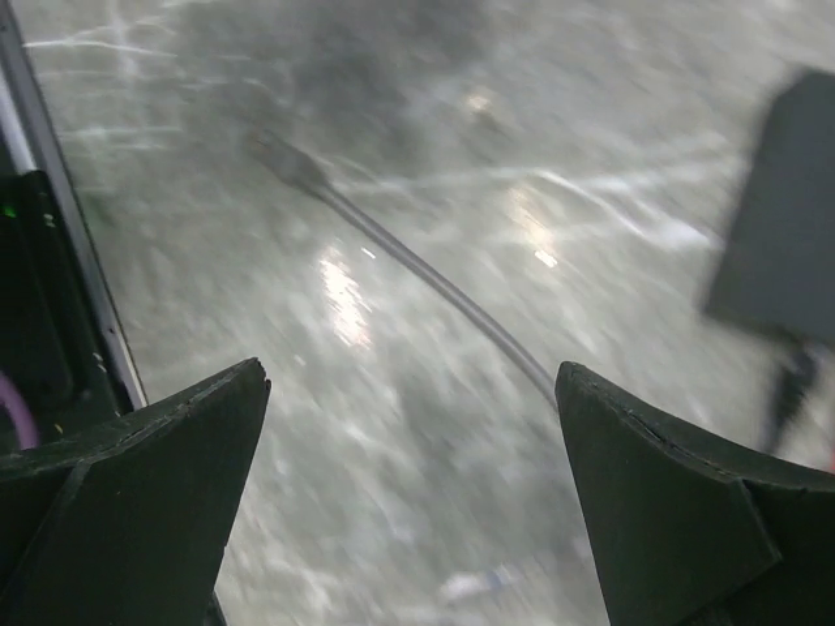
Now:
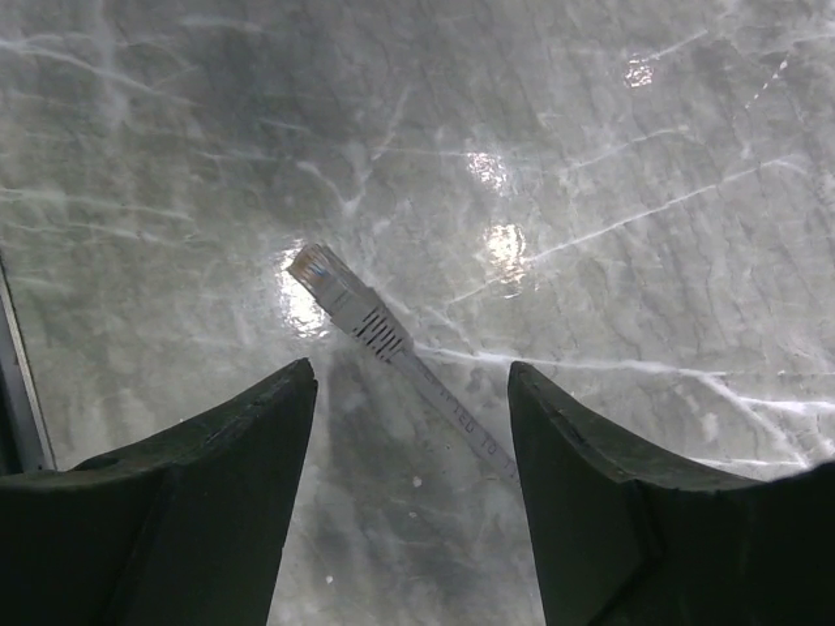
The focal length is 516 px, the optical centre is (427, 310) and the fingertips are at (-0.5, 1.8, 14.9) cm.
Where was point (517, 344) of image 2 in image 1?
[405, 172]
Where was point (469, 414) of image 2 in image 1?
[379, 225]
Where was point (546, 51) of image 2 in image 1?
out of view
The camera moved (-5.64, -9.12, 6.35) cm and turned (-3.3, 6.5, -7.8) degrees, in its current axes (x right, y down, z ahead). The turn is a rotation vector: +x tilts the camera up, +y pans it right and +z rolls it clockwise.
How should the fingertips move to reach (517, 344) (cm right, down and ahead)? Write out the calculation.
Match in image 1: (405, 172)
Lens distortion: small
Corrected for the turn = (405, 172) rotated by (3.3, -6.5, 7.8) degrees = (367, 132)
Parallax in y = 132 - 344 = -212 px
Pixels from centre = 132 - 310 = -178 px
Depth = (focal length × move down - pixels from centre × move ahead) / parallax = (516 × (-9.12) - (-178) × 6.35) / (-212) = (-4705.92 - (-1130.3)) / (-212) = -3575.62 / (-212) = 16.9 cm
Right of the camera = (x - centre x) × depth / focal length = (517 - 427) × 16.9 / 516 = 2.9 cm
Down from the camera = (y - centre y) × depth / focal length = (344 - 310) × 16.9 / 516 = 1.1 cm
From the fingertips = (right, down, depth) - fingertips = (2.9, 1.1, 16.9) - (-0.5, 1.8, 14.9) = (3.4, -0.7, 2.0) cm
Would the fingertips close on that exact spot? no
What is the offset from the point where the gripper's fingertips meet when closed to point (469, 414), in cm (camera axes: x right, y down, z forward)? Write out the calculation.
Match in image 1: (379, 225)
Lens distortion: small
Corrected for the turn = (379, 225) rotated by (3.3, -6.5, 7.8) degrees = (333, 183)
Parallax in y = 183 - 414 = -231 px
Pixels from centre = 183 - 310 = -127 px
Depth = (focal length × move down - pixels from centre × move ahead) / parallax = (516 × (-9.12) - (-127) × 6.35) / (-231) = (-4705.92 - (-806.45)) / (-231) = -3899.47 / (-231) = 16.9 cm
Right of the camera = (x - centre x) × depth / focal length = (469 - 427) × 16.9 / 516 = 1.4 cm
Down from the camera = (y - centre y) × depth / focal length = (414 - 310) × 16.9 / 516 = 3.4 cm
From the fingertips = (right, down, depth) - fingertips = (1.4, 3.4, 16.9) - (-0.5, 1.8, 14.9) = (1.9, 1.6, 2.0) cm
Would the fingertips close on that exact spot? no
